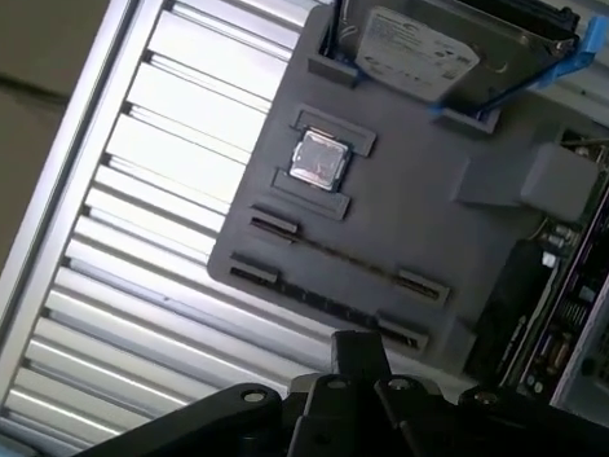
* **the surface at (138, 313) depth (from camera):** 37.3 cm
* **the surface at (528, 60) depth estimate:** 22.2 cm
* **hard drive position in the image:** (423, 48)
* **depth to the small square chip:** 34.2 cm
